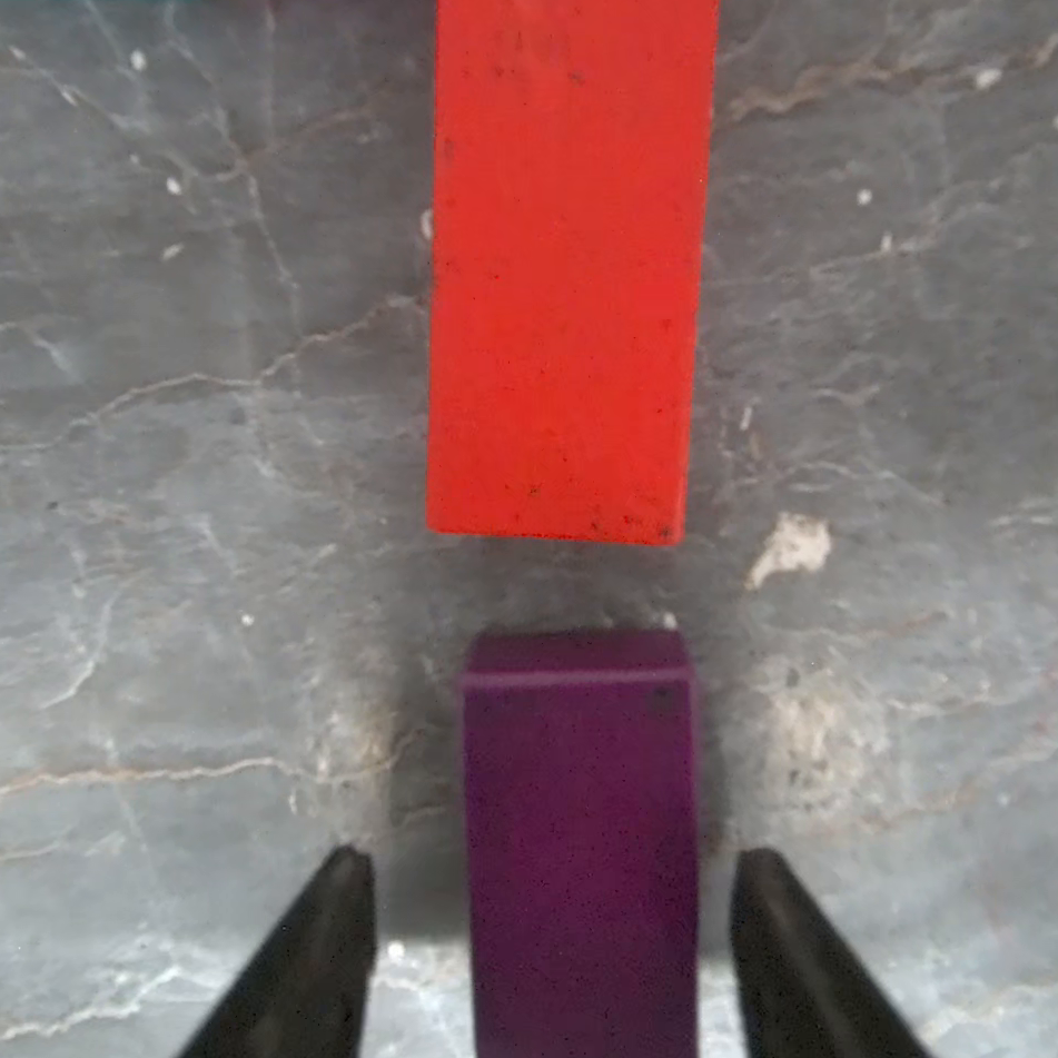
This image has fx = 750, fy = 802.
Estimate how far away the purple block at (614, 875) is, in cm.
8.8
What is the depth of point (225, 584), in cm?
10.2
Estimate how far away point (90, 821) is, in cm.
10.8
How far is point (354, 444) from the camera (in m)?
0.099
